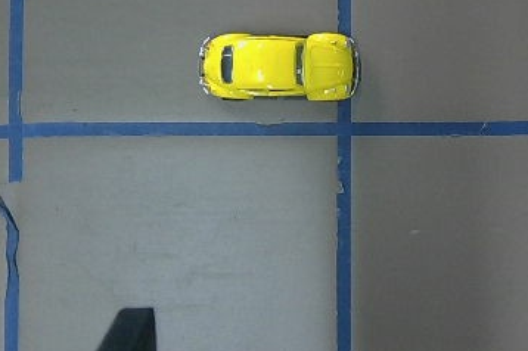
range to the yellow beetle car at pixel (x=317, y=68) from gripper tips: 31.0 centimetres
